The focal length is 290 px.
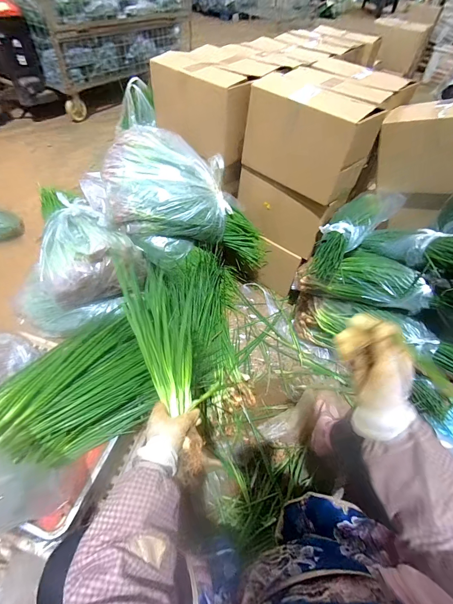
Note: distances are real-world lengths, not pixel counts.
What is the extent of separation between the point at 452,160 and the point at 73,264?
115.7cm

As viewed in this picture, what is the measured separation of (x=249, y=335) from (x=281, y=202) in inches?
19.35

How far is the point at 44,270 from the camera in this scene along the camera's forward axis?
87.2cm

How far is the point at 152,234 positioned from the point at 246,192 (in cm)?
37.5

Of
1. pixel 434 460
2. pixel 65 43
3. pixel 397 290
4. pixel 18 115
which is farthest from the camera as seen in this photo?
pixel 18 115

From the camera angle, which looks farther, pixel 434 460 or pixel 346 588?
pixel 346 588

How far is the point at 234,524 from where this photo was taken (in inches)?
28.56

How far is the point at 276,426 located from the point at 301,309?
0.42 metres

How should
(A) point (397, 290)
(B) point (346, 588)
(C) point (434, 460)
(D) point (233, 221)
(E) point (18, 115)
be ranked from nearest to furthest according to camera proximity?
(C) point (434, 460) < (B) point (346, 588) < (A) point (397, 290) < (D) point (233, 221) < (E) point (18, 115)

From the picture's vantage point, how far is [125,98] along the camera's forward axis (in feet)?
3.90

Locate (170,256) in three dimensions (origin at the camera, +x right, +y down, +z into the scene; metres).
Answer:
(-0.186, -0.149, 0.944)

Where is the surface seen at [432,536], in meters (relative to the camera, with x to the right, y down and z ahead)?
(0.217, 0.247, 0.302)

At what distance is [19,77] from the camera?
1788 mm

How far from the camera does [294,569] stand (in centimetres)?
41.3

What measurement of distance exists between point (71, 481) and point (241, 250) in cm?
78.1

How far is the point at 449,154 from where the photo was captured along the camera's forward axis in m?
0.86

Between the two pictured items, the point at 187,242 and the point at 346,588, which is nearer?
the point at 346,588

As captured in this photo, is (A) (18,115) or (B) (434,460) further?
(A) (18,115)

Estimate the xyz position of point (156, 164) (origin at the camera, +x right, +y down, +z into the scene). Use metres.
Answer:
(-0.218, -0.429, 0.893)

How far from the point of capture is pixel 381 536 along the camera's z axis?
41.7 cm

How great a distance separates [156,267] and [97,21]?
6.447 ft

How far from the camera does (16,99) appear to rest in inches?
73.36

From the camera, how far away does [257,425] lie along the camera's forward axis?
841mm
